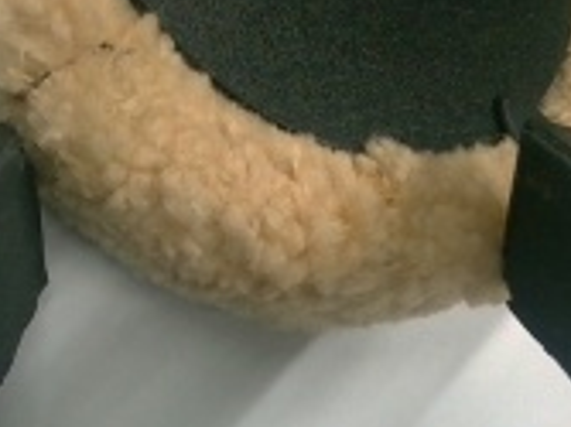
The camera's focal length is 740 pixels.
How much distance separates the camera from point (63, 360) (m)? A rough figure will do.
I'd estimate 0.10 m.
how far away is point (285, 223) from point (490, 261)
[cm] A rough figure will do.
~3 cm
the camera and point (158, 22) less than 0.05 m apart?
no
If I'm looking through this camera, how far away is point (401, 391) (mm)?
I'd say 128 mm.
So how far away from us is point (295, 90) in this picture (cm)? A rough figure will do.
About 10 cm from the camera.
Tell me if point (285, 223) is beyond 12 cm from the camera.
no
